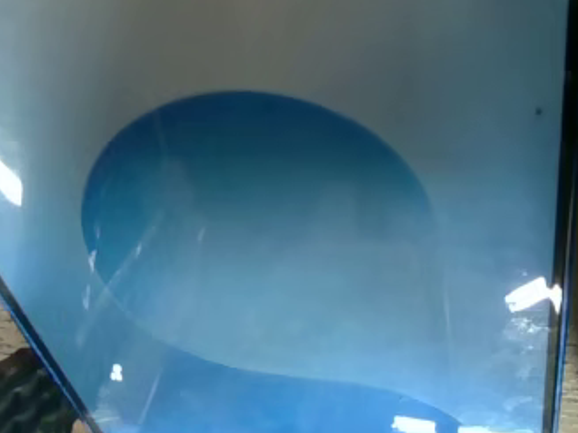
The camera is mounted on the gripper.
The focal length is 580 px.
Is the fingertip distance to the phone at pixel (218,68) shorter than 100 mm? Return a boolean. True
